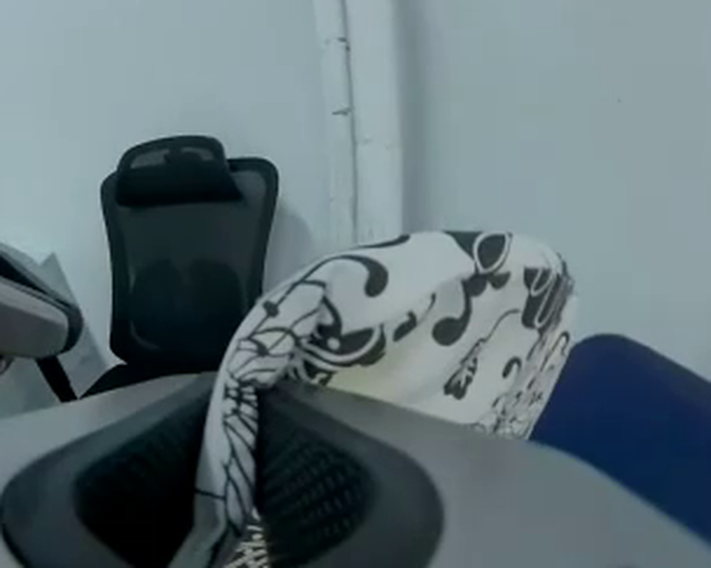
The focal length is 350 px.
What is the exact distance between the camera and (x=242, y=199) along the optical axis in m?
0.849

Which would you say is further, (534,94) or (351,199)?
(351,199)

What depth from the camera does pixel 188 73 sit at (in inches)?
32.32

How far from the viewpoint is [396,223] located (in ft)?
2.259

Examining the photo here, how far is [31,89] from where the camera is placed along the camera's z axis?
614 millimetres

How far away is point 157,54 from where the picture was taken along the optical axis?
0.759m

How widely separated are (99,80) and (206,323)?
30.76 inches

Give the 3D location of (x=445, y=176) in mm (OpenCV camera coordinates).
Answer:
(205, -228, 785)

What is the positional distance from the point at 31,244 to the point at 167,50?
754 mm

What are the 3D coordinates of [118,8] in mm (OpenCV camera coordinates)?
(-630, -792, 649)

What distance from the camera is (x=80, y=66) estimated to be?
66.3cm

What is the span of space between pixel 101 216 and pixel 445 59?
1.011 metres

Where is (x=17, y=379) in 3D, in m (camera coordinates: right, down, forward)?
(-0.697, 0.258, 0.541)

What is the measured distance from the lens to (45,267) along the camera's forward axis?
0.749 meters

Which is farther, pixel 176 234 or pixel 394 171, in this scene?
pixel 176 234

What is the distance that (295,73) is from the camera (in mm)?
968

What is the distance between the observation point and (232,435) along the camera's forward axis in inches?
3.49

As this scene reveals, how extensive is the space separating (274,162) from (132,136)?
1.485 ft

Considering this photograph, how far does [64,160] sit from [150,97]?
332mm

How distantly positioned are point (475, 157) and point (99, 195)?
0.994m

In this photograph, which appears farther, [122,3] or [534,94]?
[122,3]
